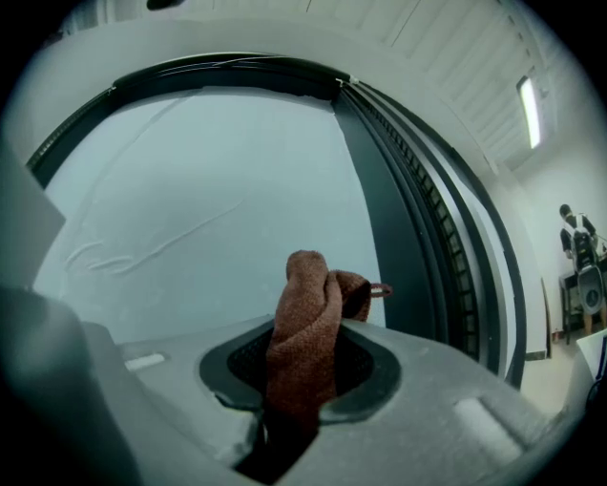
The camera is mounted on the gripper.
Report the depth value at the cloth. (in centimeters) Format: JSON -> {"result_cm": 7.2}
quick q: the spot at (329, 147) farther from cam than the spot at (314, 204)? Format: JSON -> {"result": true}
